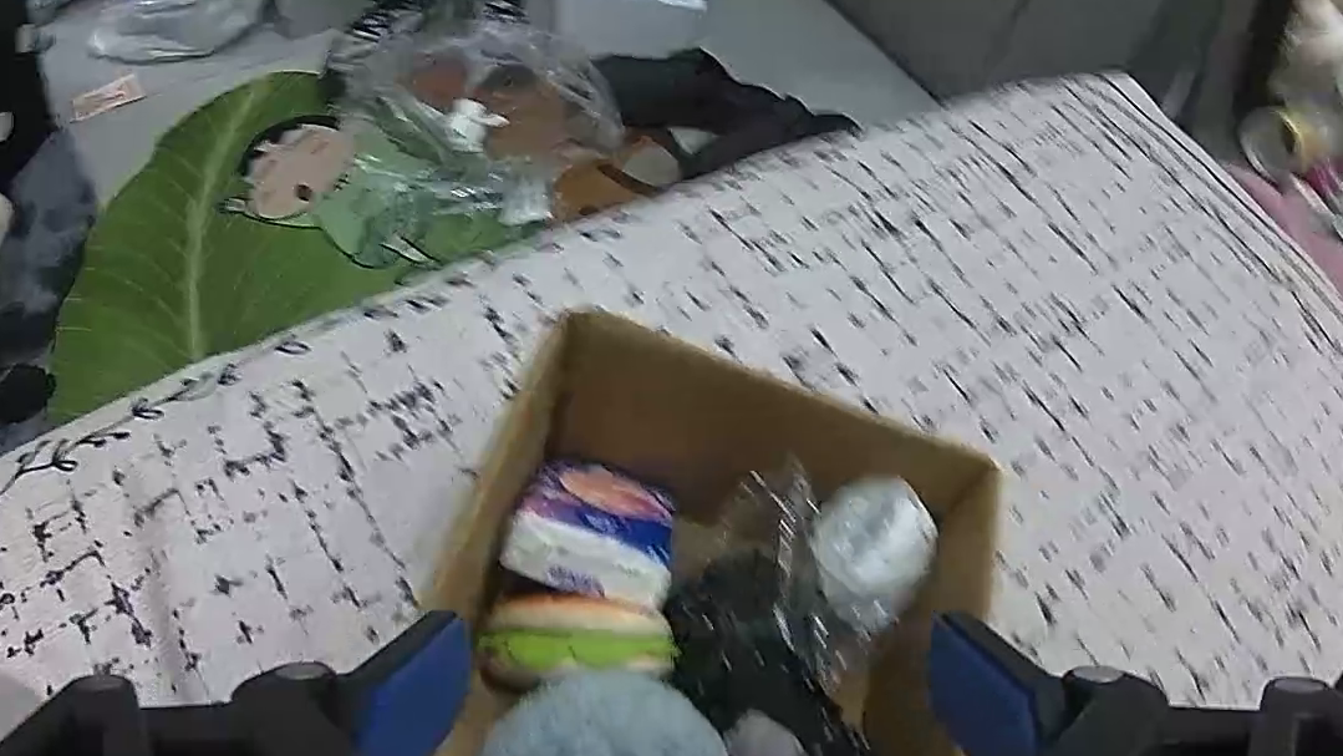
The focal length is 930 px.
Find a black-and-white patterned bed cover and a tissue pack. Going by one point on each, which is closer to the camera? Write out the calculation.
Black-and-white patterned bed cover: at (1087, 348), depth ≈ 47.0 cm
Tissue pack: at (595, 528), depth ≈ 28.6 cm
Depths: 28.6 < 47.0
Closer to the camera: tissue pack
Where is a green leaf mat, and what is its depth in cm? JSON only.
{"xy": [215, 236], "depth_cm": 93.2}
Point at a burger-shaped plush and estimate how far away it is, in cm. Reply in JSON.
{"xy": [576, 643], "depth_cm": 27.2}
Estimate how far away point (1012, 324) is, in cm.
46.8
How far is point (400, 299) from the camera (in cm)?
38.2
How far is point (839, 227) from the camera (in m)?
0.47
